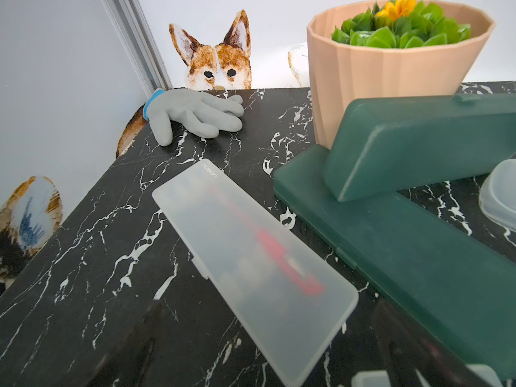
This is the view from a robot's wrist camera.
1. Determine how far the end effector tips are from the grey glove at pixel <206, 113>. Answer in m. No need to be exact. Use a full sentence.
Right now, the grey glove at pixel <206, 113> is 0.28 m from the gripper tips.
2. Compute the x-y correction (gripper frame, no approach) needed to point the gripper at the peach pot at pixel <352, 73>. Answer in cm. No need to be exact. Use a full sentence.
The alignment correction needed for the peach pot at pixel <352, 73> in the gripper's own frame is 6 cm right and 9 cm up.
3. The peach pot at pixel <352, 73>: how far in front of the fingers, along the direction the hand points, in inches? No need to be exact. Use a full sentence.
The approach depth from the fingertips to the peach pot at pixel <352, 73> is about 5 in.
